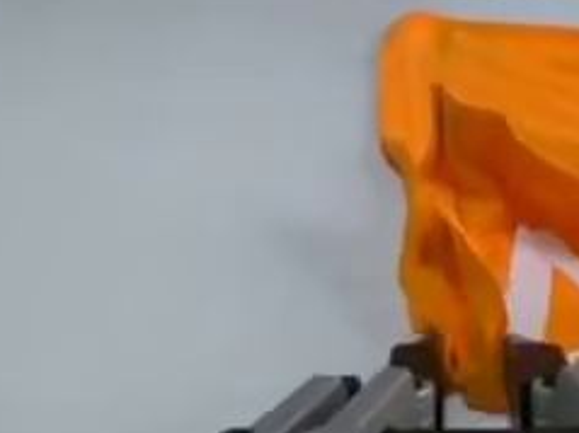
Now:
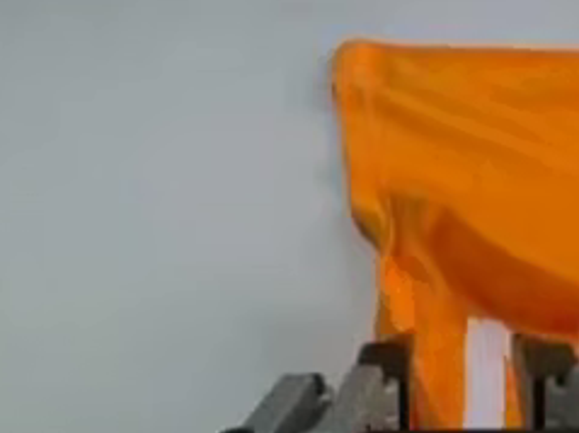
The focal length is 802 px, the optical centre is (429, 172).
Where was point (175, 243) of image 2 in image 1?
[152, 317]
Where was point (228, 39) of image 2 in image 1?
[264, 68]
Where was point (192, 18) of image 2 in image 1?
[225, 43]
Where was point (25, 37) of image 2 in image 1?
[27, 57]
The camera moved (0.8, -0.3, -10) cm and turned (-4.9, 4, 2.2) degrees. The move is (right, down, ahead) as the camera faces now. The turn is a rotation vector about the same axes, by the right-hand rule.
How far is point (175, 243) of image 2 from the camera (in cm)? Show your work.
In image 1: (152, 317)
Lens distortion: small
Corrected for the turn = (152, 317) rotated by (4.9, -4, -2.2) degrees = (96, 262)
Shift in x = 96 - 175 = -79 px
Pixels from centre = 96 - 429 = -333 px
Depth = (focal length * move right - pixels from centre * move ahead) / shift = (802 * 0.8 - (-333) * (-10)) / (-79) = (641.6 - 3330) / (-79) = -2688.4 / (-79) = 34.0 cm
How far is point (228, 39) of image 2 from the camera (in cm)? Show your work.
In image 1: (264, 68)
Lens distortion: small
Corrected for the turn = (264, 68) rotated by (4.9, -4, -2.2) degrees = (196, 3)
Shift in y = 3 - 39 = -36 px
Pixels from centre = 3 - 172 = -169 px
Depth = (focal length * move down - pixels from centre * move ahead) / shift = (802 * (-0.3) - (-169) * (-10)) / (-36) = (-240.6 - 1690) / (-36) = -1930.6 / (-36) = 53.6 cm
